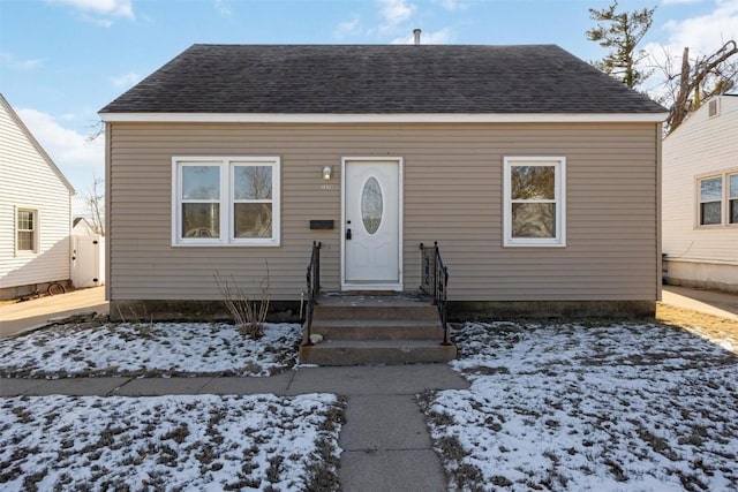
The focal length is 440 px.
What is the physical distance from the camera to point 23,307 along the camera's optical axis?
1009 centimetres

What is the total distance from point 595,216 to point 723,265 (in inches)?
249

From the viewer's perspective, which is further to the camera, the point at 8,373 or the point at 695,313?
the point at 695,313

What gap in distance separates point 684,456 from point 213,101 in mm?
7641

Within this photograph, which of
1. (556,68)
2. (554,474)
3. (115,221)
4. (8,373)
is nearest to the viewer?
(554,474)

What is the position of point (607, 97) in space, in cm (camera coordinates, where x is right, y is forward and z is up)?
(416, 763, 260)

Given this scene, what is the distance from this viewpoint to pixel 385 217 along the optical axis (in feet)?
24.7

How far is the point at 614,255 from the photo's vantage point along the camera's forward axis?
7.48 m

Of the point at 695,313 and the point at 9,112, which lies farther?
the point at 9,112

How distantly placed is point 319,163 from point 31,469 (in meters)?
5.59

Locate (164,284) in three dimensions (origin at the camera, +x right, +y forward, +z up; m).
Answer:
(-3.48, 7.43, -0.65)

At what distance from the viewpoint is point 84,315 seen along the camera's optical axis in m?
8.05

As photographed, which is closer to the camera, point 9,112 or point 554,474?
point 554,474

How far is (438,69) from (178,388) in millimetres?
7551

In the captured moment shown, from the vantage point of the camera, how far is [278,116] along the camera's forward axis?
7.23 metres

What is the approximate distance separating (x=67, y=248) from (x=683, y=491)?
1588 cm

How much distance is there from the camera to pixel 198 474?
277 centimetres

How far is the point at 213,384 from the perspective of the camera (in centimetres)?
461

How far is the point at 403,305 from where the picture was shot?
19.8 ft

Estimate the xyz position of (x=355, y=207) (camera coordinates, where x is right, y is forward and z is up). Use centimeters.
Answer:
(-23, 751, 65)

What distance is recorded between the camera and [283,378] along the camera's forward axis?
4.76 m

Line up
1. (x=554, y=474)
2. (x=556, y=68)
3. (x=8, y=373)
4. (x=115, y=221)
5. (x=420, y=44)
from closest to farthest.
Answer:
(x=554, y=474), (x=8, y=373), (x=115, y=221), (x=556, y=68), (x=420, y=44)

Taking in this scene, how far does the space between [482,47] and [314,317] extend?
7.93 metres
